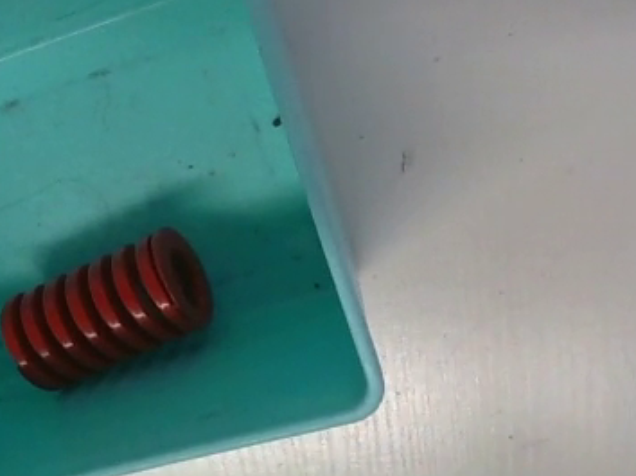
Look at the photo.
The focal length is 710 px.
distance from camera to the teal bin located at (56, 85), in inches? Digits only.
7.7

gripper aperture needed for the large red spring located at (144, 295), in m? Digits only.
0.027

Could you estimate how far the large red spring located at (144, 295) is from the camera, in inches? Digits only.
7.3

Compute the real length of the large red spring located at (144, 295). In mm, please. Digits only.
56

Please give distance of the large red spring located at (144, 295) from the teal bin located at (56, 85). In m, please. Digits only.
0.066

